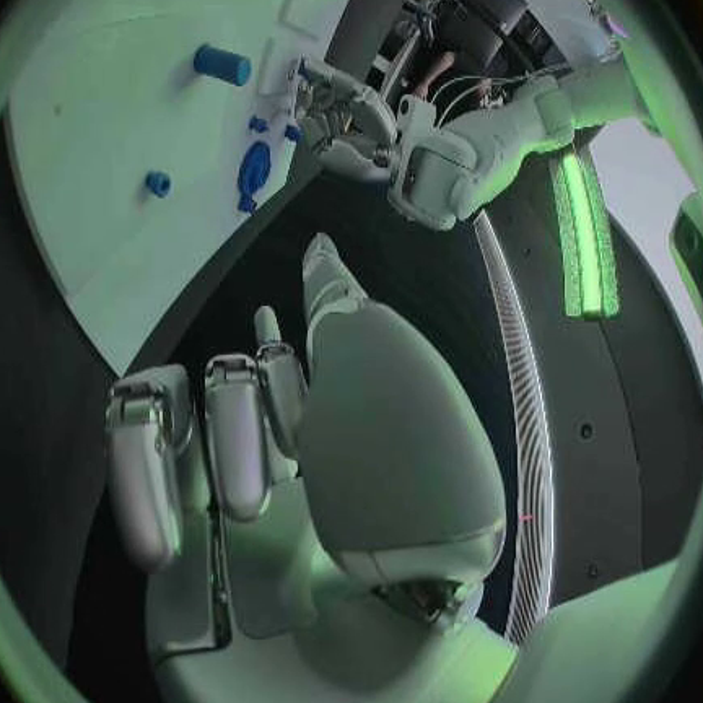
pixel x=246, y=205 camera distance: 25.1 cm
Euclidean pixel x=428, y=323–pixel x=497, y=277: 128.4 cm
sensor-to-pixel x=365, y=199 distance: 138.8 cm
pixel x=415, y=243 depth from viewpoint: 142.4 cm
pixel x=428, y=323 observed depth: 112.5 cm
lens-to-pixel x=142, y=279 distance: 12.9 cm
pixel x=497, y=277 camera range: 180.7 cm
